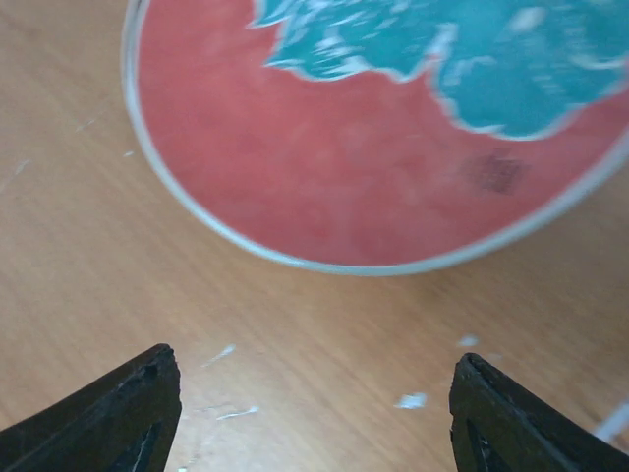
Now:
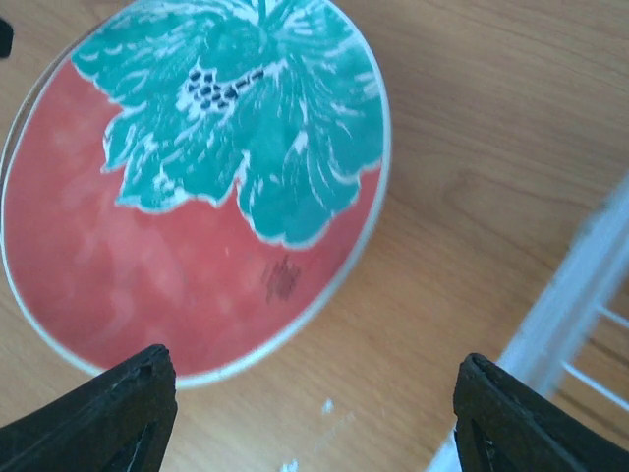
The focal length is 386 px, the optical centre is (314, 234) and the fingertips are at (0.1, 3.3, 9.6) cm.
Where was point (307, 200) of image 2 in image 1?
[537, 86]
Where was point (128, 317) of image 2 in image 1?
[279, 190]
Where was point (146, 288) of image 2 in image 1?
[303, 164]
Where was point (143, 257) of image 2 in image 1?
[300, 129]
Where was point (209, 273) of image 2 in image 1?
[390, 158]
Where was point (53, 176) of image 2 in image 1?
[193, 23]
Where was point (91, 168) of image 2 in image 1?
[240, 22]
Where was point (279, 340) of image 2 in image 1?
[489, 245]
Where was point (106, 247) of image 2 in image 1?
[252, 113]
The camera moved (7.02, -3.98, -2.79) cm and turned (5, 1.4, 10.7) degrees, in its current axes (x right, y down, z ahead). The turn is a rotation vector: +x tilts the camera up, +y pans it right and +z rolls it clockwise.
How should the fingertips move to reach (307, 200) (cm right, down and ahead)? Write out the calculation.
Same point in image 1: (537, 86)
Lens distortion: small
Without the rotation = (537, 86) rotated by (-5, -1.4, -10.7) degrees = (491, 89)
Parallax in x = 491 - 307 = 184 px
Pixels from centre = 491 - 314 = 177 px
Depth = (focal length * move right - pixels from centre * move ahead) / parallax = (386 * 7.02 - 177 * (-2.79)) / 184 = (2709.72 - (-493.83)) / 184 = 3203.55 / 184 = 17.4 cm
Right of the camera = (x - centre x) * depth / focal length = (307 - 314) * 17.4 / 386 = -0.3 cm
Down from the camera = (y - centre y) * depth / focal length = (200 - 234) * 17.4 / 386 = -1.5 cm
From the fingertips = (right, down, depth) - fingertips = (-0.3, -1.5, 17.4) - (0.1, 3.3, 9.6) = (-0.4, -4.8, 7.8) cm
Between the fingers? no
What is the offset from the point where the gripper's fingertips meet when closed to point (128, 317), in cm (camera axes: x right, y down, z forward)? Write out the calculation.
Same point in image 1: (279, 190)
Lens distortion: small
Without the rotation = (279, 190) rotated by (-5, -1.4, -10.7) degrees = (265, 232)
Parallax in x = 265 - 128 = 137 px
Pixels from centre = 265 - 314 = -49 px
Depth = (focal length * move right - pixels from centre * move ahead) / parallax = (386 * 7.02 - (-49) * (-2.79)) / 137 = (2709.72 - 136.71) / 137 = 2573.01 / 137 = 18.8 cm
Right of the camera = (x - centre x) * depth / focal length = (128 - 314) * 18.8 / 386 = -9.1 cm
Down from the camera = (y - centre y) * depth / focal length = (317 - 234) * 18.8 / 386 = 4.0 cm
From the fingertips = (right, down, depth) - fingertips = (-9.1, 4.0, 18.8) - (0.1, 3.3, 9.6) = (-9.2, 0.7, 9.2) cm
Between the fingers? no
